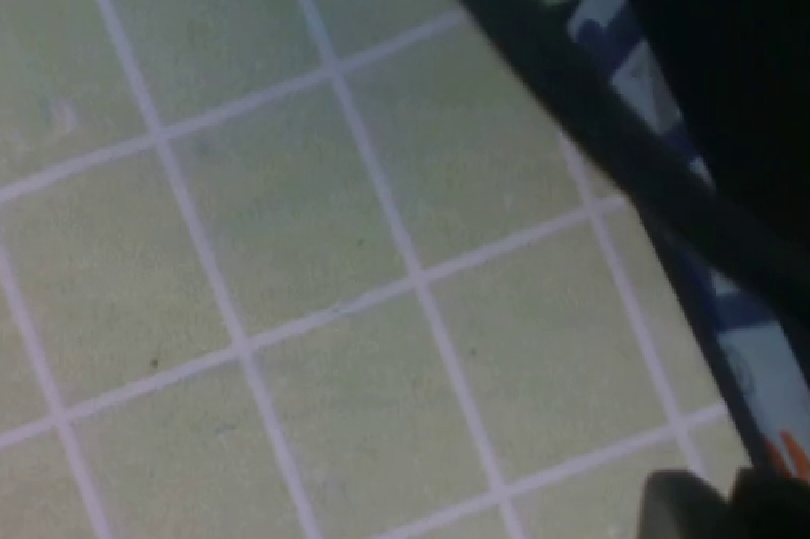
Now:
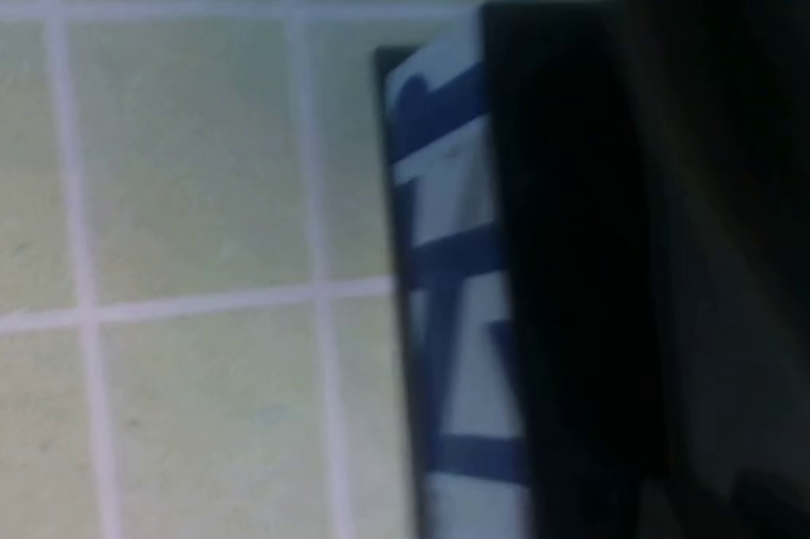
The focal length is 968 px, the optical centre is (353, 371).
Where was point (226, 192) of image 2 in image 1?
[495, 156]
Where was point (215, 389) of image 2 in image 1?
[527, 309]
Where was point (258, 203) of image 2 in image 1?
[523, 156]
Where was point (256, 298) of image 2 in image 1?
[541, 230]
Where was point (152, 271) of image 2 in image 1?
[456, 233]
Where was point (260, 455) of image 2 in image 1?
[578, 352]
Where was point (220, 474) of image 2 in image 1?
[549, 374]
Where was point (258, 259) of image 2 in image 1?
[534, 199]
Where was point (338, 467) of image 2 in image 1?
[647, 347]
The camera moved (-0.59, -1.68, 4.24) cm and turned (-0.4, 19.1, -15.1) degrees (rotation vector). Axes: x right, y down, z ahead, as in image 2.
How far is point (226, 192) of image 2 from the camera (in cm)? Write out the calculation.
Match in image 1: (495, 156)
Lens distortion: small
Without the rotation = (495, 156) rotated by (0.4, -19.1, 15.1) degrees = (226, 151)
Disparity in y = 151 - 192 = -41 px
Pixels from centre = 151 - 371 = -220 px
Depth = (focal length * move down - pixels from centre * move ahead) / disparity = (968 * (-1.68) - (-220) * 4.24) / (-41) = (-1626.24 - (-932.8)) / (-41) = -693.44 / (-41) = 16.9 cm
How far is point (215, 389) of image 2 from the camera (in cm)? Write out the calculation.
Match in image 1: (527, 309)
Lens distortion: small
Without the rotation = (527, 309) rotated by (0.4, -19.1, 15.1) degrees = (216, 307)
Disparity in y = 307 - 389 = -82 px
Pixels from centre = 307 - 371 = -64 px
Depth = (focal length * move down - pixels from centre * move ahead) / disparity = (968 * (-1.68) - (-64) * 4.24) / (-82) = (-1626.24 - (-271.36)) / (-82) = -1354.88 / (-82) = 16.5 cm
